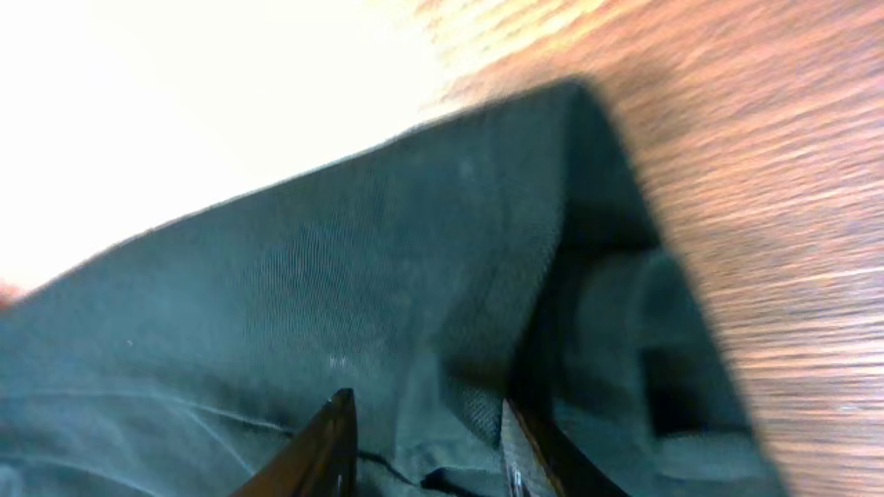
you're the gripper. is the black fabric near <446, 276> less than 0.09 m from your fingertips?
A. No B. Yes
B
